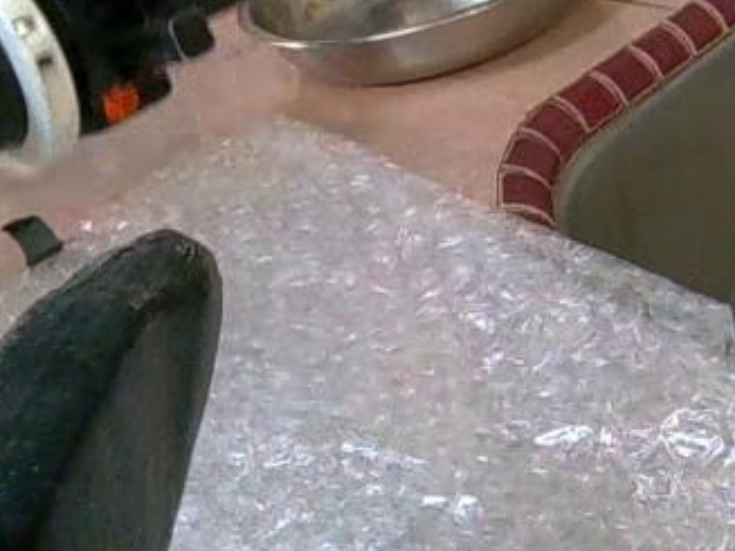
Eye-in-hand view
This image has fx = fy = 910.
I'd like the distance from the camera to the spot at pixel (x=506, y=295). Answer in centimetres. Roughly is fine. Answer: 20 centimetres.
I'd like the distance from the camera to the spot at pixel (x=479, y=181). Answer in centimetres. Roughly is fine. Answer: 27 centimetres.
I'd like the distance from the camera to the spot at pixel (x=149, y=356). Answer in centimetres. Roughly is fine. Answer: 8 centimetres.
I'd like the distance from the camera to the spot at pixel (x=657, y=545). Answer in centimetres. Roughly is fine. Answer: 14 centimetres.
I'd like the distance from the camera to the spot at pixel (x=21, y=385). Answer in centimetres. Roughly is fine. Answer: 7 centimetres.
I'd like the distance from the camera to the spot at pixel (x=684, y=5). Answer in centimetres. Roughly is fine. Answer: 32 centimetres.
